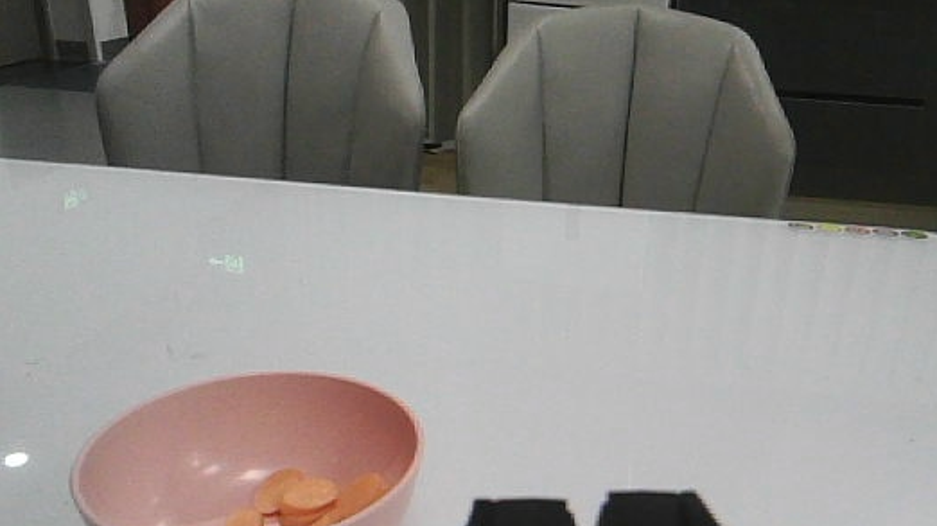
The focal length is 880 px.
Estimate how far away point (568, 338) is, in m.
0.613
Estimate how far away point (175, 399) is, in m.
0.377
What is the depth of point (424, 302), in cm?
65.3
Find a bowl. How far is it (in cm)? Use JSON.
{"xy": [182, 462], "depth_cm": 37.4}
